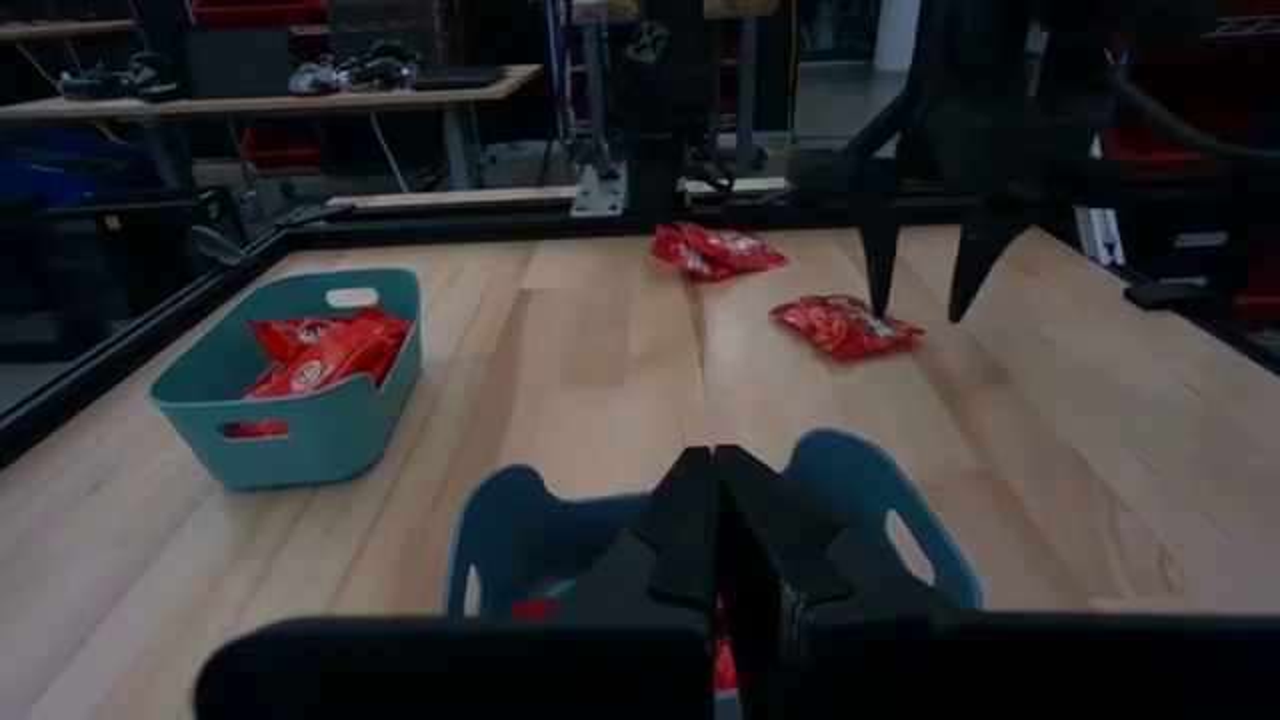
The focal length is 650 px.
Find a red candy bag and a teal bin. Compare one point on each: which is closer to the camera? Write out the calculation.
Red candy bag: pixel (735, 249), depth ≈ 54.2 cm
Teal bin: pixel (341, 419), depth ≈ 30.9 cm
Compare the depths: 30.9 < 54.2
Answer: teal bin
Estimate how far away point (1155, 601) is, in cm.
24.9
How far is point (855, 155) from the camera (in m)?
0.379
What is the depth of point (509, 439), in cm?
35.6
